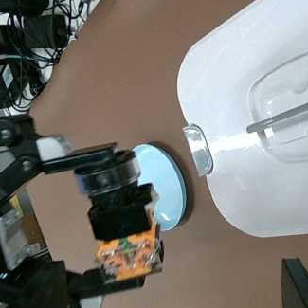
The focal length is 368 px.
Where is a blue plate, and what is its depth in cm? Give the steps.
Position in the image: (165, 184)
Opposite edges: (144, 144), (180, 220)
Span in the image = sqrt((180 - 144)^2 + (220 - 144)^2) = 84 px
Actual span ≈ 16.8 cm
Depth = focal length * actual span / span in the image = 368 * 16.8 / 84 = 73.6 cm
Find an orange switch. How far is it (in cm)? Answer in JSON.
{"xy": [130, 256], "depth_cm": 21.9}
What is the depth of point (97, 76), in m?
0.853
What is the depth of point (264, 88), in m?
0.374
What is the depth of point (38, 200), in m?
1.251
